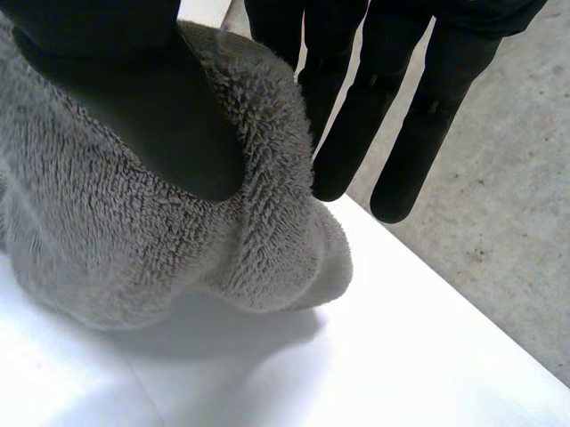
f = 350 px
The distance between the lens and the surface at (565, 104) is 50 cm.
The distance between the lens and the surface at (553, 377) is 52 cm.
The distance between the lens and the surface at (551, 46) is 50 cm.
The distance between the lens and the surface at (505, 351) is 51 cm.
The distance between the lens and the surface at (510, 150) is 55 cm.
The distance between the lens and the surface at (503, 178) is 56 cm.
